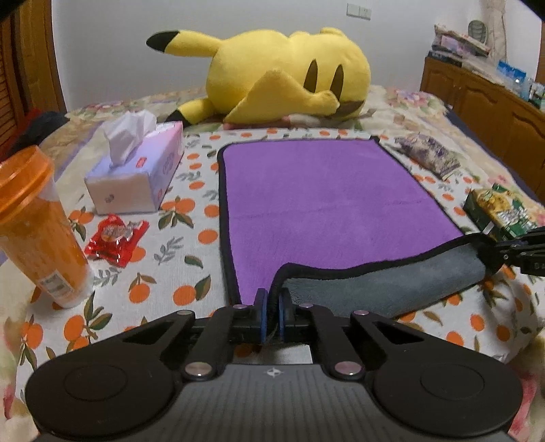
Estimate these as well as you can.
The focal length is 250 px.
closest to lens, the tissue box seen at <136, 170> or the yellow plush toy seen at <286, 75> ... the tissue box
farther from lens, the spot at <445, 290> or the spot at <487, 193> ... the spot at <487, 193>
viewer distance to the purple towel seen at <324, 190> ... 12 in
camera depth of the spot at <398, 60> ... 51 in
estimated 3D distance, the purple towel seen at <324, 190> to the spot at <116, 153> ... 10 in
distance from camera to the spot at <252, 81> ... 17 in
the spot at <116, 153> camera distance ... 9 in
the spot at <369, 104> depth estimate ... 26 in
